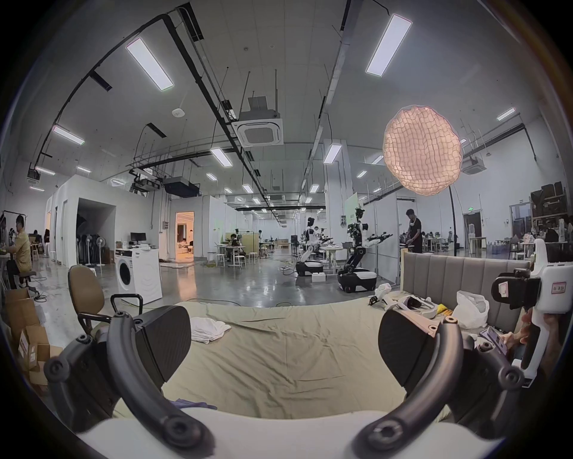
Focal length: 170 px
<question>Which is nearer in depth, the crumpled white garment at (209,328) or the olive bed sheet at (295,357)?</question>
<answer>The olive bed sheet.</answer>
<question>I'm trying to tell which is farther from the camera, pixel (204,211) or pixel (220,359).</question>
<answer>Pixel (204,211).</answer>
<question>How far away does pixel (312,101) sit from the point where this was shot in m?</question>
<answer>4.14 m.</answer>
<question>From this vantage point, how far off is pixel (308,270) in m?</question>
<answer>4.17 m.</answer>
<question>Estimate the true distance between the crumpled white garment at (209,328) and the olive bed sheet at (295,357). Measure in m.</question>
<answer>0.49 m.</answer>
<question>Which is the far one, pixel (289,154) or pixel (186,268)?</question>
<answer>Pixel (289,154).</answer>
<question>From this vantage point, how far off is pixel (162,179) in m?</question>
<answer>5.77 m.</answer>
